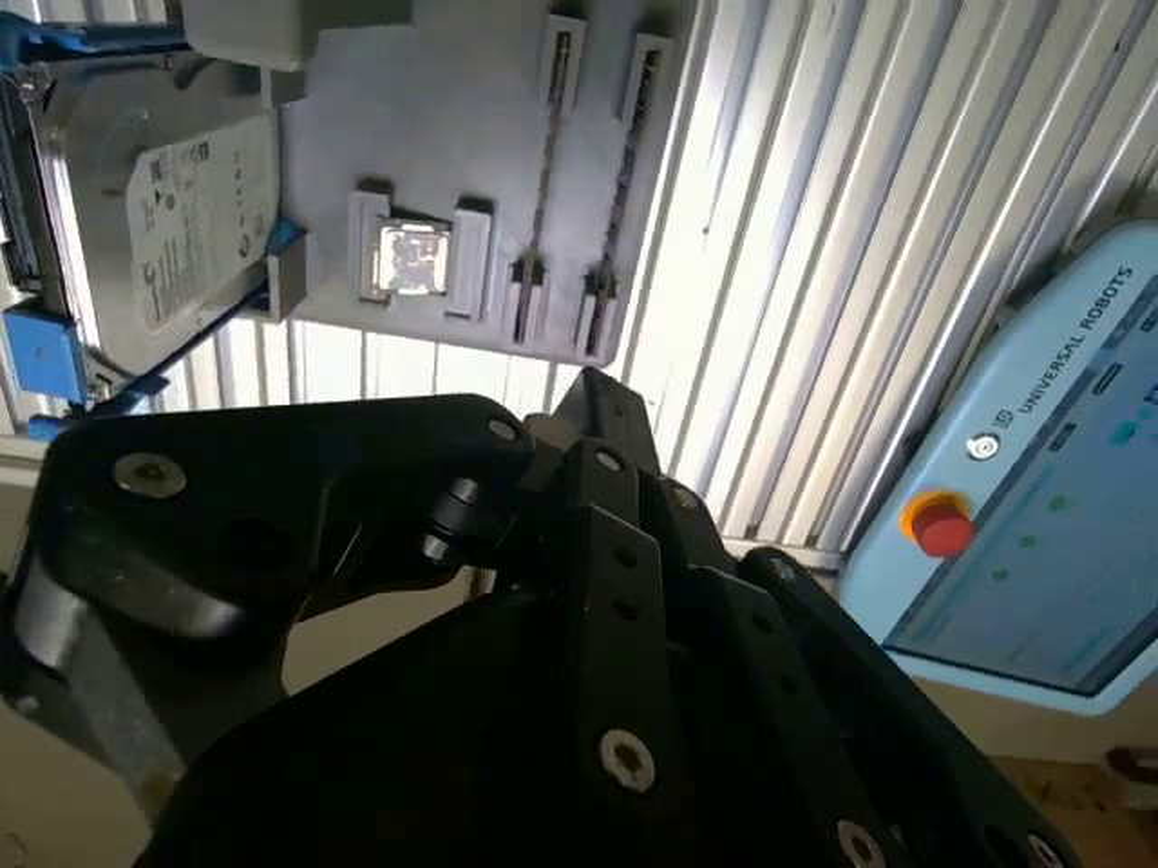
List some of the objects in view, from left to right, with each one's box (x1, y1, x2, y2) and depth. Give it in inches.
1. silver hard drive: [4, 52, 280, 398]; 8.9 in
2. square CPU chip: [365, 219, 451, 300]; 13.4 in

